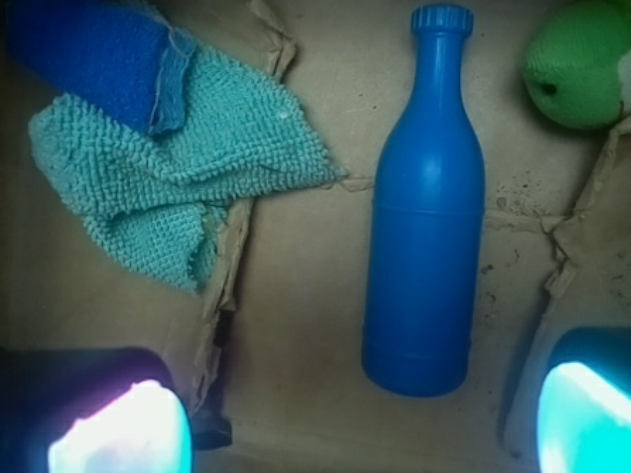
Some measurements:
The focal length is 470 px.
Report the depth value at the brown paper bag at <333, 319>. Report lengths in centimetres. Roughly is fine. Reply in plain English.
The brown paper bag at <333, 319> appears at a camera distance of 16 centimetres.
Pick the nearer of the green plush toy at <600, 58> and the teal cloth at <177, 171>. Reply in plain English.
In this photo, of the green plush toy at <600, 58> and the teal cloth at <177, 171>, the one closer to the camera is the green plush toy.
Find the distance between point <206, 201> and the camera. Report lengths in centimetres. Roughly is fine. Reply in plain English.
Point <206, 201> sits 15 centimetres from the camera.
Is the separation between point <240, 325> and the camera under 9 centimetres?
No
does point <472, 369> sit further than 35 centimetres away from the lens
No
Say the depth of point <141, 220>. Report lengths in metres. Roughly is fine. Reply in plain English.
The estimated depth of point <141, 220> from the camera is 0.15 metres.
